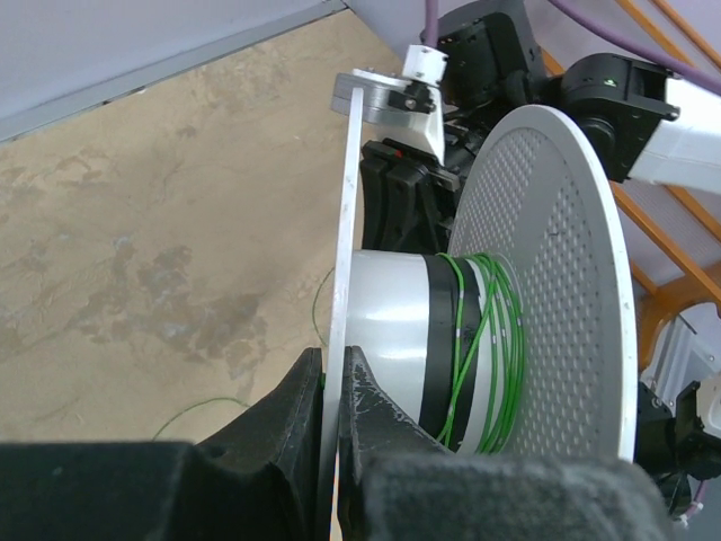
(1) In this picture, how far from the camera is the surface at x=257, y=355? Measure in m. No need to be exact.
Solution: 0.48 meters.
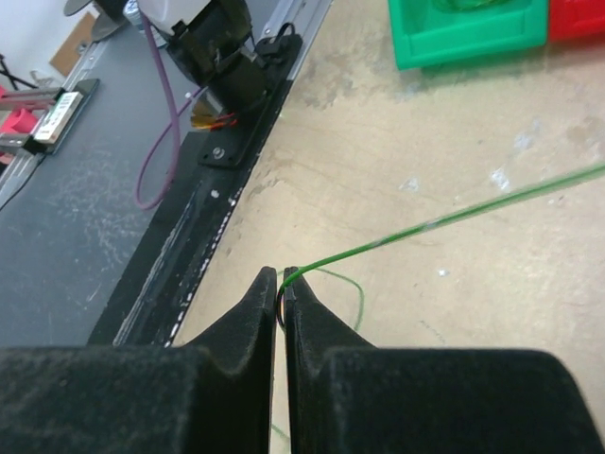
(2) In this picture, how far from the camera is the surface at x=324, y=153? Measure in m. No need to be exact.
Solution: 0.42 meters.
